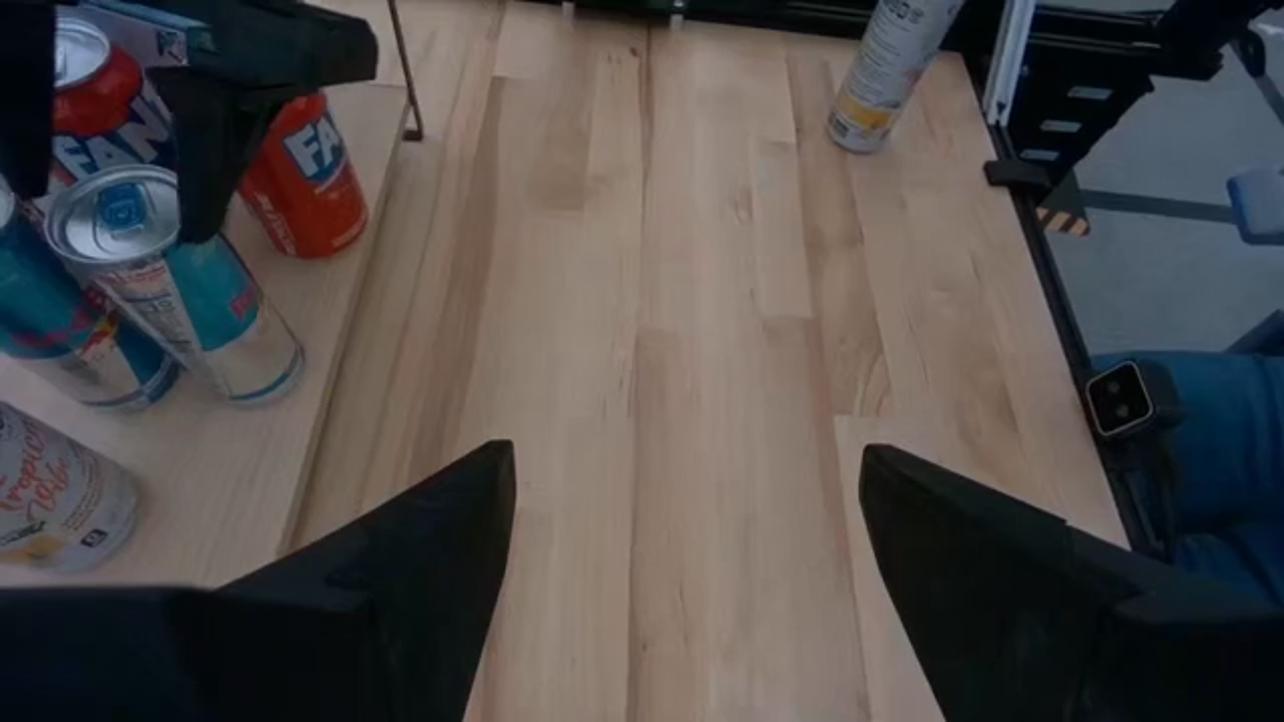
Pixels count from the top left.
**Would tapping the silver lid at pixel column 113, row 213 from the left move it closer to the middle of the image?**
Yes

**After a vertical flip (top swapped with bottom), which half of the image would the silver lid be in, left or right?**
Left

